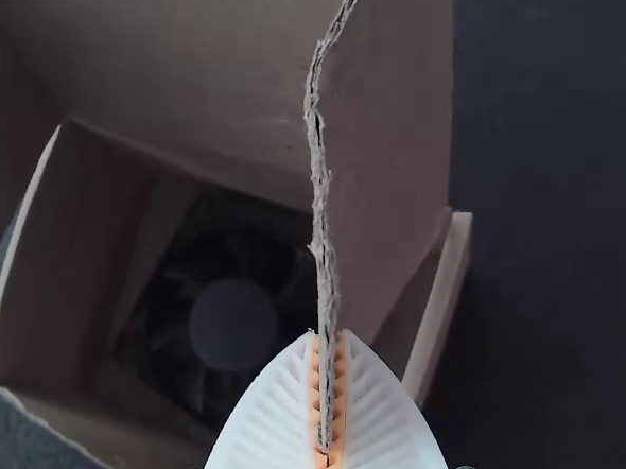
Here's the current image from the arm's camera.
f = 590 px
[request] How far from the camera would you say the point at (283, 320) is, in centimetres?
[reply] Around 26.5 centimetres.
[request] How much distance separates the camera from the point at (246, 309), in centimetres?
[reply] 26.5 centimetres or so.
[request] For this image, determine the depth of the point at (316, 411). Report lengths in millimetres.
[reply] Maybe 121 millimetres.
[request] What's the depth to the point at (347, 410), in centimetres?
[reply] It's roughly 12.0 centimetres from the lens.
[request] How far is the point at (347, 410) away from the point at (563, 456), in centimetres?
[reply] About 16.6 centimetres, straight-line.
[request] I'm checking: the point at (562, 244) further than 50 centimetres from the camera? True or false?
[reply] false
